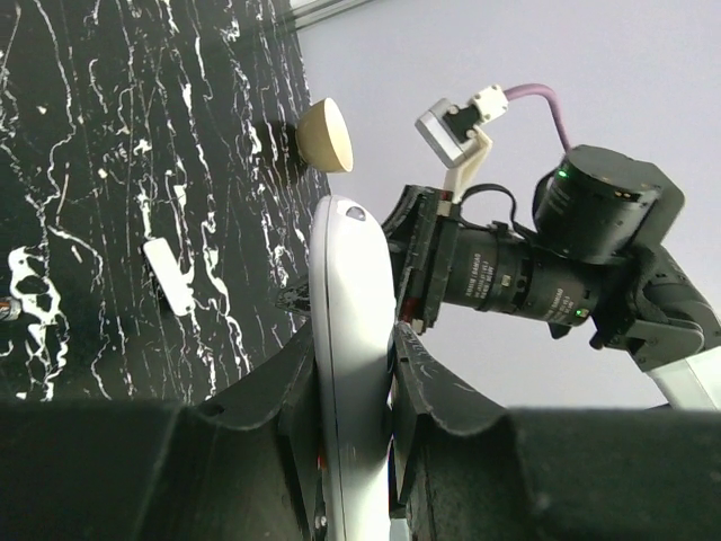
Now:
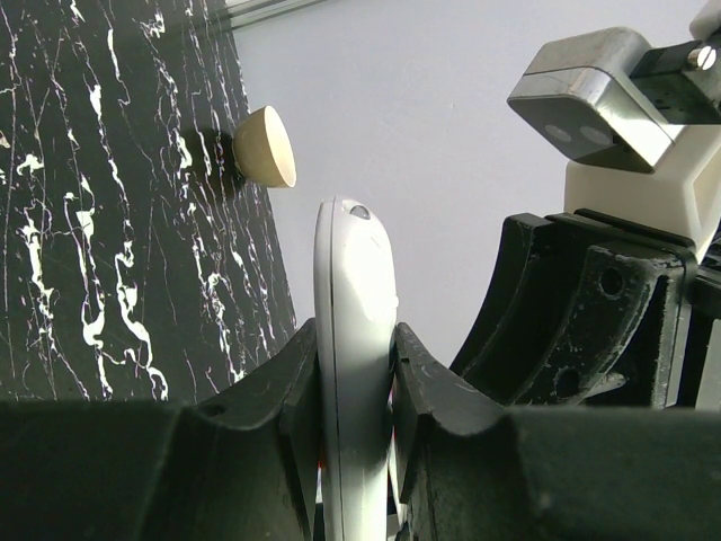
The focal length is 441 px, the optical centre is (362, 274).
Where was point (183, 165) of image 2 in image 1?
[254, 151]
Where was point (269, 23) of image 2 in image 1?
[330, 21]
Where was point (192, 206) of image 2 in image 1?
[261, 187]
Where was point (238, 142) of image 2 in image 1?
[301, 132]
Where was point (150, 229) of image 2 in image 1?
[228, 203]
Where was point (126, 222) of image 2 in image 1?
[210, 196]
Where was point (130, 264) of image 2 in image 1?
[212, 230]
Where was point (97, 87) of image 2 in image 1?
[188, 85]
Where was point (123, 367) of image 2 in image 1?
[208, 313]
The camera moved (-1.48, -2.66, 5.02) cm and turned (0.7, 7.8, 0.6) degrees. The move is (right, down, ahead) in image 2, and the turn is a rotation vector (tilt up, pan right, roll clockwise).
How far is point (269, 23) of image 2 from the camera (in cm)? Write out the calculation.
Same point in image 1: (330, 21)
Lens distortion: small
With the camera's turn undone = (330, 21) rotated by (-0.7, -7.8, -0.6) degrees = (266, 24)
Shift in x = 266 - 269 = -3 px, too small to triangulate
Depth by eye ~ 78.9 cm
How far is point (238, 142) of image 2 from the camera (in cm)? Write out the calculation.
Same point in image 1: (301, 132)
Lens distortion: small
With the camera's turn undone = (301, 132) rotated by (-0.7, -7.8, -0.6) degrees = (237, 135)
Shift in y = 135 - 142 = -7 px, too small to triangulate
Depth by eye ~ 59.0 cm
